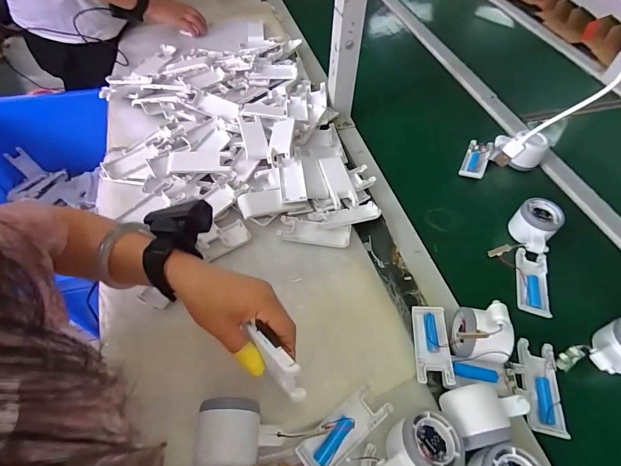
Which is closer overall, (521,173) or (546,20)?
(521,173)

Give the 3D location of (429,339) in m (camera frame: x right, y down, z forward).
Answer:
(0.141, 0.125, 0.426)

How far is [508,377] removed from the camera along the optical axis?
415 mm

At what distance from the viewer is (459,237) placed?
1.869ft

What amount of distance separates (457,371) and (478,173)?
1.181 ft

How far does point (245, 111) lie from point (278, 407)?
1.606ft

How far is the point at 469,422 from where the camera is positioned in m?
0.35

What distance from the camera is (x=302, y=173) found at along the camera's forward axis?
1.868 feet

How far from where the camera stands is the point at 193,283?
0.33 meters

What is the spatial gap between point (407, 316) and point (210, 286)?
0.27 metres

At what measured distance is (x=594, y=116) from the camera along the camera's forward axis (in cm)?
81.1

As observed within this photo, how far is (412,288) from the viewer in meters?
0.49

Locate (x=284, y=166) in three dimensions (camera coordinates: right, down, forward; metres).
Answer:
(-0.041, -0.105, 0.570)

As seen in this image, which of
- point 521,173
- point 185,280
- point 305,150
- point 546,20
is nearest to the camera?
point 185,280

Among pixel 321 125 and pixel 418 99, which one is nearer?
pixel 321 125

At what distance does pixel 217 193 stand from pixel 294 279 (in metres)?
0.18

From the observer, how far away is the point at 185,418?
0.45 m

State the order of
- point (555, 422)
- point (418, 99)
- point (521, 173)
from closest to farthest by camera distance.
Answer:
point (555, 422) < point (521, 173) < point (418, 99)

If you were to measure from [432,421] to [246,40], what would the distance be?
2.826 feet

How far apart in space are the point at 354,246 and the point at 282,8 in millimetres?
822

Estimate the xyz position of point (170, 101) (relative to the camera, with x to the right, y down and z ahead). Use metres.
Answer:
(-0.256, -0.239, 0.659)

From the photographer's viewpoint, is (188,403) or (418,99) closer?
(188,403)

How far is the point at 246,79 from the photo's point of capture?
701 millimetres
